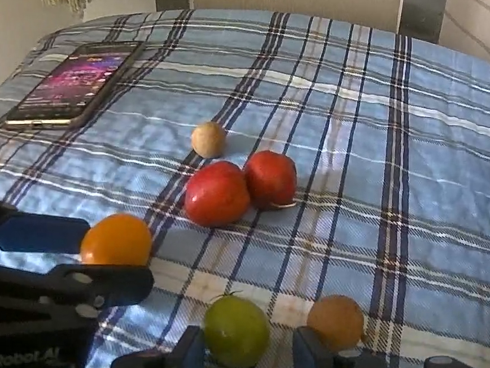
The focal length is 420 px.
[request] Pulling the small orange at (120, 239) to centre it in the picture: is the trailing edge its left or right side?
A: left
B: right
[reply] A
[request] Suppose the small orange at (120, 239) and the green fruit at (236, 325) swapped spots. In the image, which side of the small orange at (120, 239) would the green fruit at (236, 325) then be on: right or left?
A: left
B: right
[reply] A
